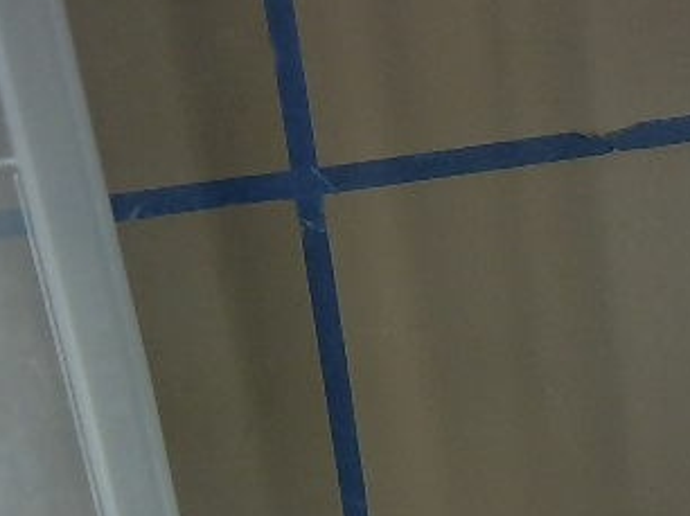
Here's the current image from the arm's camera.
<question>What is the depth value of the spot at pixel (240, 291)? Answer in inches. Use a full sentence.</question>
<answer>In this image, the depth of the spot at pixel (240, 291) is roughly 15.5 inches.</answer>
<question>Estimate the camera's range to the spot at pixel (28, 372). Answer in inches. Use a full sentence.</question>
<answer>The spot at pixel (28, 372) appears at a camera distance of 15.5 inches.</answer>
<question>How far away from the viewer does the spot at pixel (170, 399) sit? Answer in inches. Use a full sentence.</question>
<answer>The distance from the camera to the spot at pixel (170, 399) comes out to 15.8 inches.</answer>
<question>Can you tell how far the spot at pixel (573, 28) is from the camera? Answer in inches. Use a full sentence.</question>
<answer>The camera is separated from the spot at pixel (573, 28) by 15.0 inches.</answer>
